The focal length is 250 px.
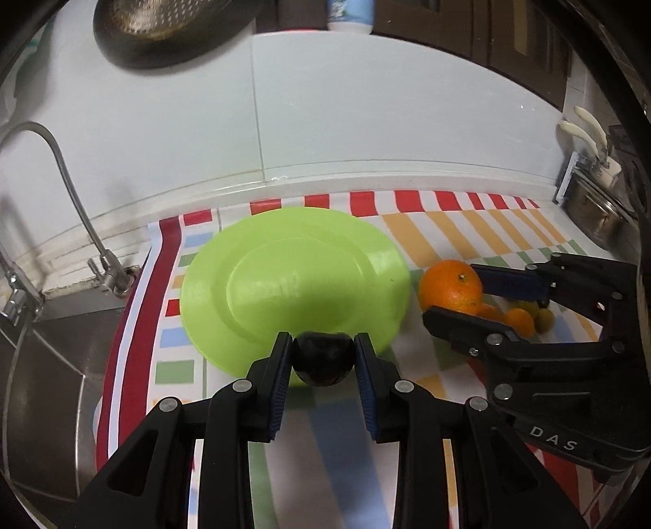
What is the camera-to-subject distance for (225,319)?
205 mm

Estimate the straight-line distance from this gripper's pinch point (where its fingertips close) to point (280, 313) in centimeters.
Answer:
9.2

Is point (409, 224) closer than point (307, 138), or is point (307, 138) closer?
point (307, 138)

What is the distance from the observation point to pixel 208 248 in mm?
257

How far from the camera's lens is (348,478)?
125 mm

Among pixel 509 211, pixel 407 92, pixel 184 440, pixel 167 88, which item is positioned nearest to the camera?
pixel 184 440

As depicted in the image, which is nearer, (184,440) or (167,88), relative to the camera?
(184,440)

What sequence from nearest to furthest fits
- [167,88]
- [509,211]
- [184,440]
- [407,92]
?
[184,440], [167,88], [407,92], [509,211]

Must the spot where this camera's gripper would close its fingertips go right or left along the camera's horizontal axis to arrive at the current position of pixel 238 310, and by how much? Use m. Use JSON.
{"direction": "left", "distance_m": 0.076}

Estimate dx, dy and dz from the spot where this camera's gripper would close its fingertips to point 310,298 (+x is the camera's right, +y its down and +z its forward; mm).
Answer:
(-11, -15, 97)

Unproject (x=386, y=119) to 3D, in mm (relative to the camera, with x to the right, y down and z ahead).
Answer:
(86, -213, 282)

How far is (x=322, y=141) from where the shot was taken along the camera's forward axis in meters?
0.294

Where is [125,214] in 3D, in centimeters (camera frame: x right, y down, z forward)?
(-29.2, -9.2, 27.9)

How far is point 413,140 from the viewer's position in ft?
1.021

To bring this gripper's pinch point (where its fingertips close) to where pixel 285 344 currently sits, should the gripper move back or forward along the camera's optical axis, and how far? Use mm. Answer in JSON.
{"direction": "back", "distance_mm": 22}

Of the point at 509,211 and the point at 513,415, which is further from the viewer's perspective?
the point at 509,211

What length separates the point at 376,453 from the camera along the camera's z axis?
0.446ft

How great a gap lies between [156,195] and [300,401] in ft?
1.055

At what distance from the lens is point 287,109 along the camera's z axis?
25.2 cm

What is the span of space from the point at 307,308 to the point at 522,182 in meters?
0.525

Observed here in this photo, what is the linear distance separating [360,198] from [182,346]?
0.288m

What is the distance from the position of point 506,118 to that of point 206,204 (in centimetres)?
52.0

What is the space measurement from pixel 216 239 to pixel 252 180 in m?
0.101

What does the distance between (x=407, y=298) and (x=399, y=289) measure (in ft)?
0.039

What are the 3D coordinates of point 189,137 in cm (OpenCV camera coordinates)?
(-16.6, -17.3, 24.4)

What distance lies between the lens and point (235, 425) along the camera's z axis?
0.191 ft

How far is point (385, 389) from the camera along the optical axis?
3.20 inches
